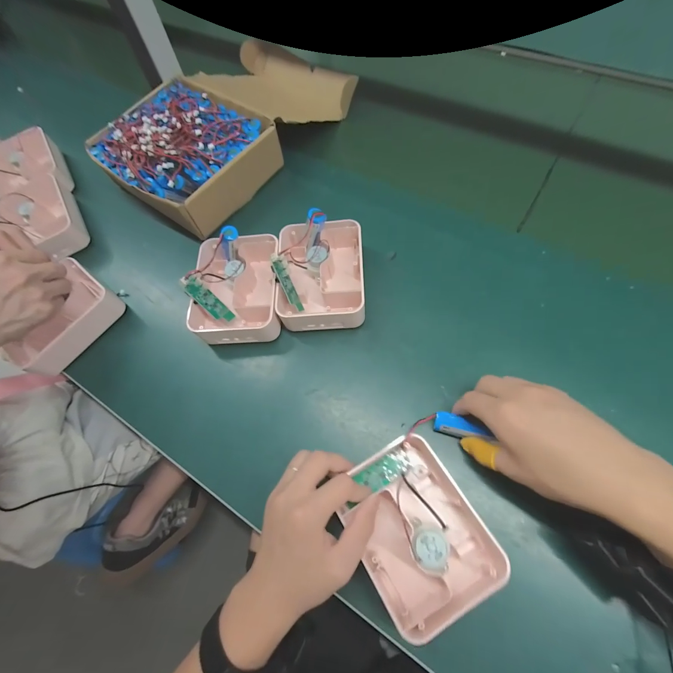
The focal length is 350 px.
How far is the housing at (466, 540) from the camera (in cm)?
29.9
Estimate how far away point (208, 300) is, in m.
0.40
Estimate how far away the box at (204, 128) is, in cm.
52.6
